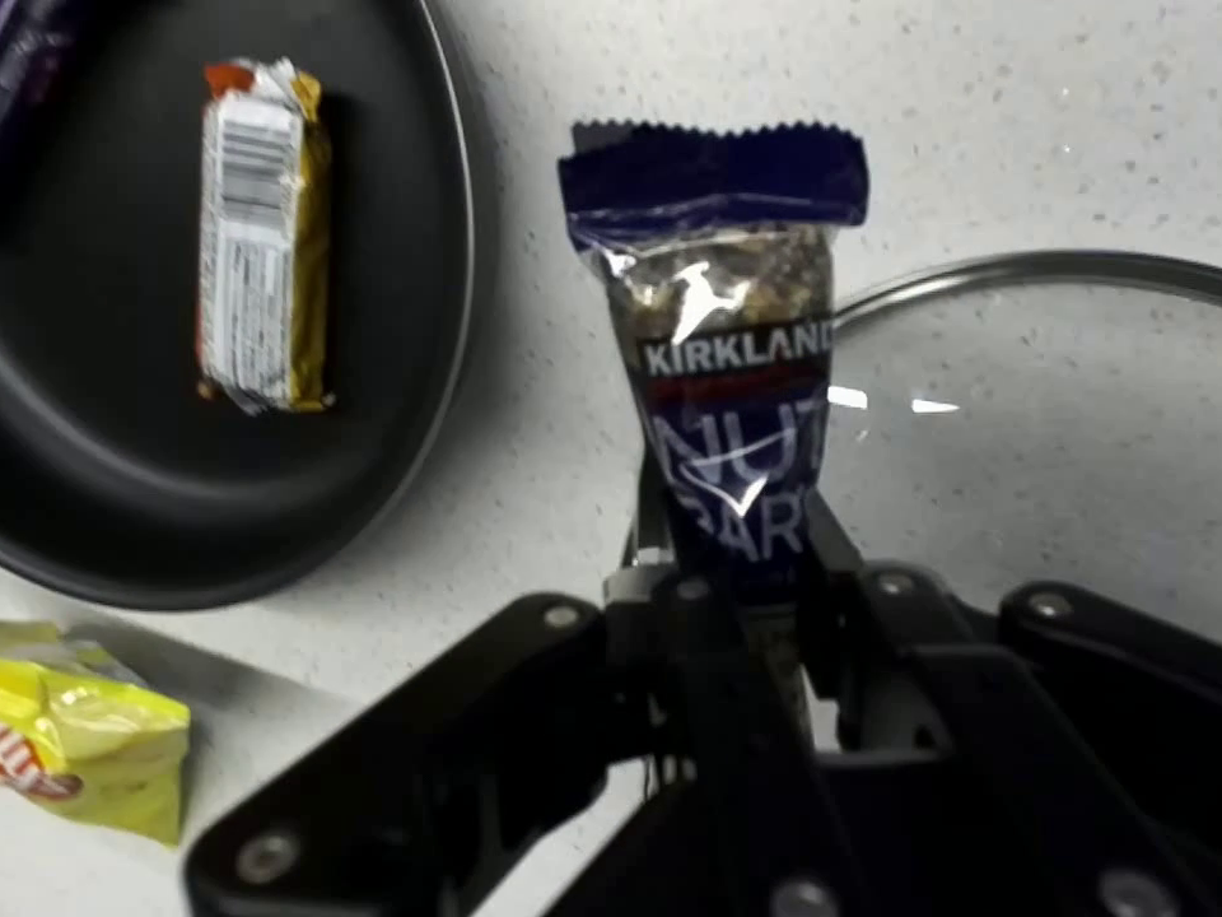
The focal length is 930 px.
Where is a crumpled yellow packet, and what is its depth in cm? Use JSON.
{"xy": [80, 739], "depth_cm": 35.6}
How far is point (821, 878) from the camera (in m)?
0.072
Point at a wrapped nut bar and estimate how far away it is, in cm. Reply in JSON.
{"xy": [724, 344], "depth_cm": 13.3}
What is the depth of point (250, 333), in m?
0.321
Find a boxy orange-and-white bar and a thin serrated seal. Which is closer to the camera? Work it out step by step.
Boxy orange-and-white bar: at (253, 254), depth ≈ 31.2 cm
Thin serrated seal: at (713, 177), depth ≈ 12.9 cm
Comparison: 12.9 < 31.2
Closer to the camera: thin serrated seal
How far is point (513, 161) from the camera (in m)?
0.321
